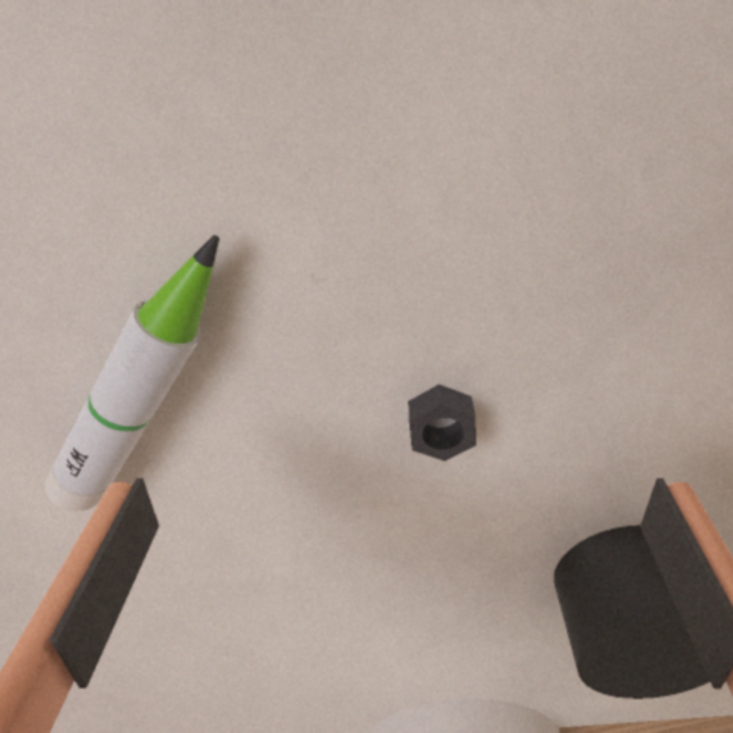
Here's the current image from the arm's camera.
How far is the spot at pixel (269, 579) laterally from where the fingertips are? Give it in mm. left by 42
Work out how far left or right the nut at (446, 435) is from the claw. Give it in mm. right by 12
What is the separation between the fingertips and the cap at (625, 619)? Give it in mm. Just the number. 83
Measured only along the gripper's pointing direction, how far away from the fingertips is the spot at pixel (269, 579)? Give it in mm. Just the number. 38
Find the left/right offset of the marker at (132, 385) relative to the tips of the gripper. Give it in mm. left by 57
what's the side-to-side gap from the fingers to the spot at pixel (98, 237)
Give it in mm. left by 62
